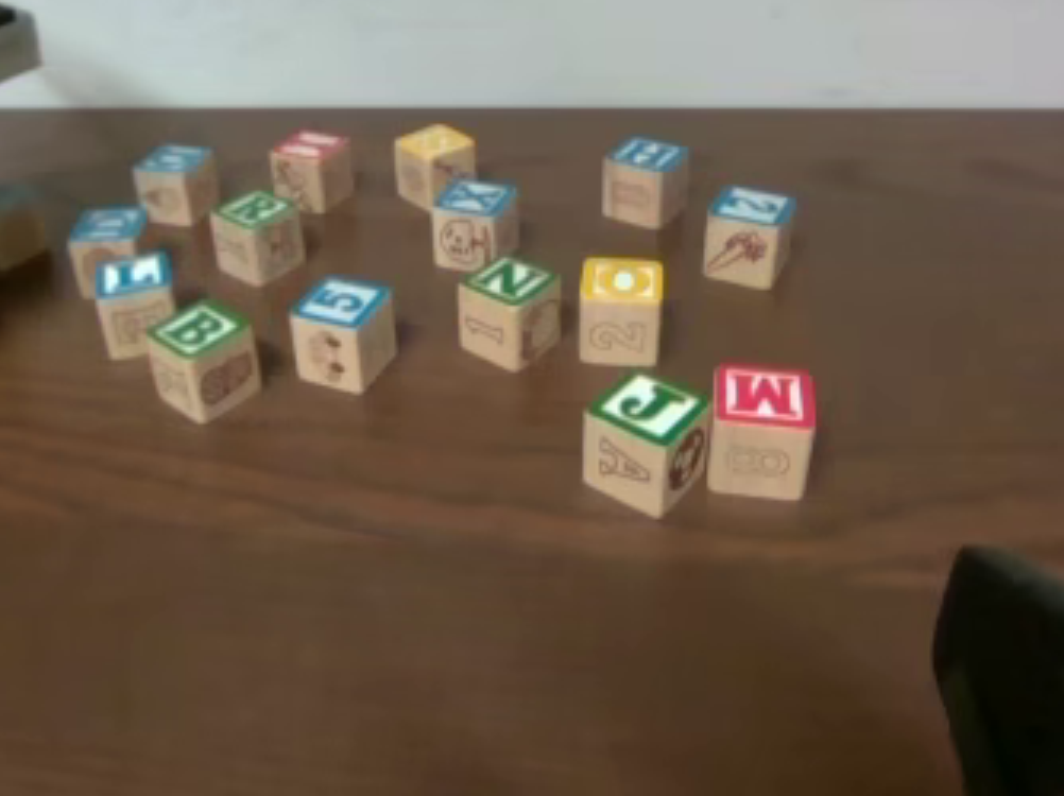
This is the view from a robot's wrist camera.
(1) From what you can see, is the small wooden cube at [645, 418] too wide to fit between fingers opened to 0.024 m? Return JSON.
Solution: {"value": true}
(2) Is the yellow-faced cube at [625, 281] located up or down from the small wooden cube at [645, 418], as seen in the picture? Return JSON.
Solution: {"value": "up"}
